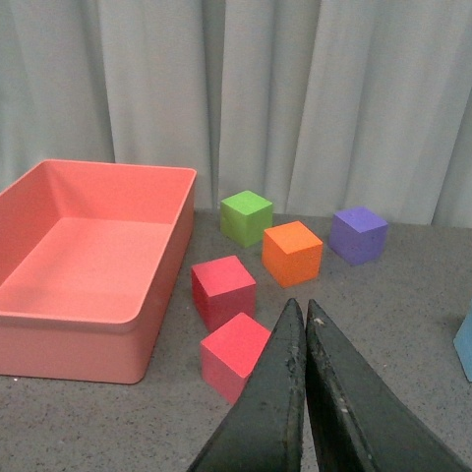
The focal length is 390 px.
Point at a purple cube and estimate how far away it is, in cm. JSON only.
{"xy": [357, 230], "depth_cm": 56.6}
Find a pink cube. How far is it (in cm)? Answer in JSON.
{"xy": [231, 351], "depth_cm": 37.0}
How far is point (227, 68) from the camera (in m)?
0.572
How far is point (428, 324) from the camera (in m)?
0.502
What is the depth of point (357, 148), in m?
0.658
